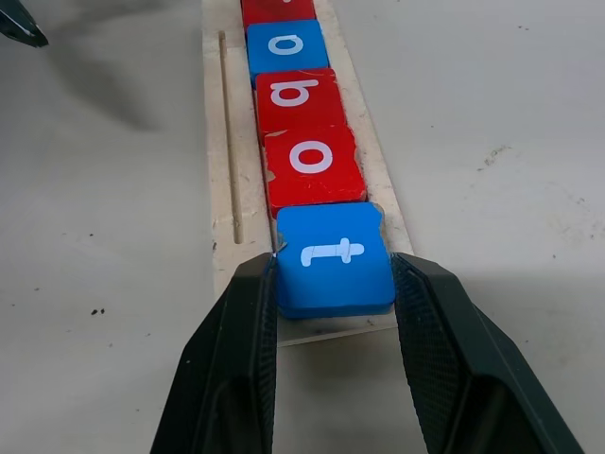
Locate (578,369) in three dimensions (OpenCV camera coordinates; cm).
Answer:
(7.3, 3.8, 9.9)

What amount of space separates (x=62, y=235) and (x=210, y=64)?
0.284ft

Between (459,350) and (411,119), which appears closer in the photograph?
(459,350)

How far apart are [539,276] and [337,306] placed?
0.07 m

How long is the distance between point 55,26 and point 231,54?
9.0 cm

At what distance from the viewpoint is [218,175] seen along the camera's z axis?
0.416 ft

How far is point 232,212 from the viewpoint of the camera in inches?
4.71

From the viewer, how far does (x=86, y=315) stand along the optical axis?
0.11 m

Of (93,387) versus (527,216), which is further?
(527,216)

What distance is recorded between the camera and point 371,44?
163 millimetres

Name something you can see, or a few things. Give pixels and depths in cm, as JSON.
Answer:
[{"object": "letter blocks", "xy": [301, 105], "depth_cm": 13.0}]

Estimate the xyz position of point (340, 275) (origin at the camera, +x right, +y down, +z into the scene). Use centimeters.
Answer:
(1.0, 1.2, 9.4)

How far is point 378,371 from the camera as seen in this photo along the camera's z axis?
0.10m

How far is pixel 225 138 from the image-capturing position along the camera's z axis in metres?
0.13

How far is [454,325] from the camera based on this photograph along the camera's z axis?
64mm

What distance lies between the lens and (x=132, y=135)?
141 millimetres

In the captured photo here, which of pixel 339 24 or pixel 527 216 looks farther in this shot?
pixel 339 24

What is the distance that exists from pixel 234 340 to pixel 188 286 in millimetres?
54
